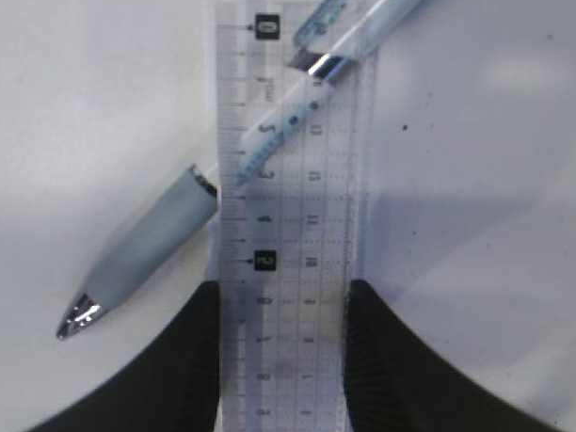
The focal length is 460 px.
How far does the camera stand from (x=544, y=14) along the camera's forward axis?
104mm

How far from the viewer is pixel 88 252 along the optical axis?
11.7 cm

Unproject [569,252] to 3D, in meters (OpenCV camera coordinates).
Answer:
(0.073, 0.009, 0.122)

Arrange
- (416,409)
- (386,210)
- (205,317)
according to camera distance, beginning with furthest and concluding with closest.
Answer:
1. (386,210)
2. (205,317)
3. (416,409)

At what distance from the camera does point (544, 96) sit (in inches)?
4.33

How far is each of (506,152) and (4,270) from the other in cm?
12.8

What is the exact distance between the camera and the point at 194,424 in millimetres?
83

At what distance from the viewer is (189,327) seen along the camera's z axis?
0.305 ft

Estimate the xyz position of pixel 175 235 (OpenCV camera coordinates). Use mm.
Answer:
(-26, 5, 106)

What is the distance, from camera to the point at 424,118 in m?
0.110

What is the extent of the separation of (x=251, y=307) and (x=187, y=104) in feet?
0.163

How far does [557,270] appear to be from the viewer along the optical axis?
0.124 meters

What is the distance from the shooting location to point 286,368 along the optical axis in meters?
0.116

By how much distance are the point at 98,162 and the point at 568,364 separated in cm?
13.7

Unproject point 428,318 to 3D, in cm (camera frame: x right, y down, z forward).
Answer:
(3.8, 2.7, 12.6)

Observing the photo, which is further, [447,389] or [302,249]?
[302,249]

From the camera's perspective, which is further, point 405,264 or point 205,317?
point 405,264

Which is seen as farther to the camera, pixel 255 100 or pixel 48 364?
pixel 48 364

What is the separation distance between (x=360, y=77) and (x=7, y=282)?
101 millimetres

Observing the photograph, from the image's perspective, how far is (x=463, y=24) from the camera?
0.104 metres

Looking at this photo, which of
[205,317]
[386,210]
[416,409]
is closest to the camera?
[416,409]

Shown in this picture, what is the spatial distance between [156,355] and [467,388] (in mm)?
52
